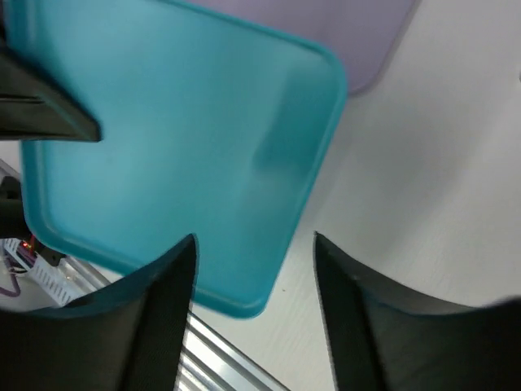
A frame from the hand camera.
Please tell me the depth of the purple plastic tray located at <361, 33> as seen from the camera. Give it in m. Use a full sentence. The range from the camera to the purple plastic tray located at <361, 33> is 0.346m.
